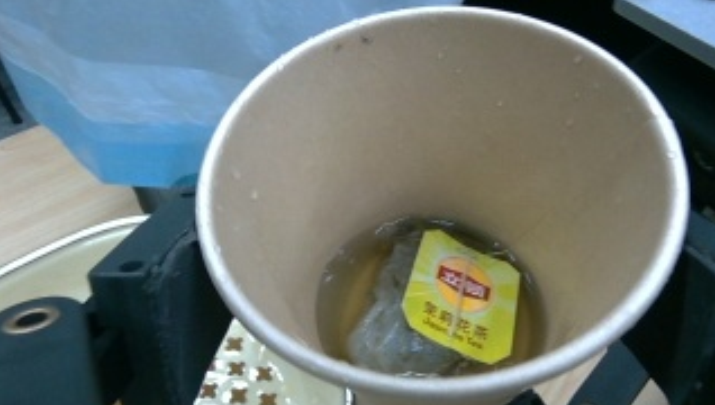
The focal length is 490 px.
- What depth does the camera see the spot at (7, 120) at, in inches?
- 59.3 inches
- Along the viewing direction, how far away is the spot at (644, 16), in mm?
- 126 millimetres
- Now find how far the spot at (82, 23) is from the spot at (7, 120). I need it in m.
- 1.627 metres
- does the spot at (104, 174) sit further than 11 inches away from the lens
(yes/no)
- No
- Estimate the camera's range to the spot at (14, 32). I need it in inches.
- 8.4 inches
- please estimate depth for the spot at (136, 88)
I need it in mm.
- 197 millimetres
